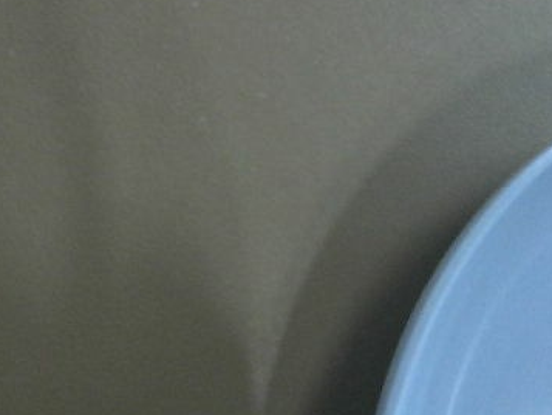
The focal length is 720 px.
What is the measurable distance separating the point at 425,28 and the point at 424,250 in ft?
0.166

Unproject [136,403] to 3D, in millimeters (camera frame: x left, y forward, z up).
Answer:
(26, 142, -37)

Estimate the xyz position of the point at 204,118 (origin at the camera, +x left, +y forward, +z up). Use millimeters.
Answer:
(14, 143, 18)

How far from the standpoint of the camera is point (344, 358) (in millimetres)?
159

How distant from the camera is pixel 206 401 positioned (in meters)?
0.148

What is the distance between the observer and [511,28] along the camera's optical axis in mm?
170

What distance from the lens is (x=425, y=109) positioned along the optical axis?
0.162 meters

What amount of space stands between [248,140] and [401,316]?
0.178 ft

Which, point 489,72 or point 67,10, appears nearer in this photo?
point 67,10

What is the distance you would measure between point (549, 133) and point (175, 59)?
3.79 inches

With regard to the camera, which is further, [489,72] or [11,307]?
[489,72]

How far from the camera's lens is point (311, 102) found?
151 millimetres

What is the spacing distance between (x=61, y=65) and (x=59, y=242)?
0.032 meters

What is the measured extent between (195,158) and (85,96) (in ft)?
0.078

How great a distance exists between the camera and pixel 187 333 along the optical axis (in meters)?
0.145

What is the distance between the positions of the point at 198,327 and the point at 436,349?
0.184ft

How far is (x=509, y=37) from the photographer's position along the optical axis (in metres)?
0.170

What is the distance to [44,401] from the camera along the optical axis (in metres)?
0.136

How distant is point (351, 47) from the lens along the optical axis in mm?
154

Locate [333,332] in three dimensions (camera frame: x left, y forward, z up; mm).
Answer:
(-12, 157, -27)
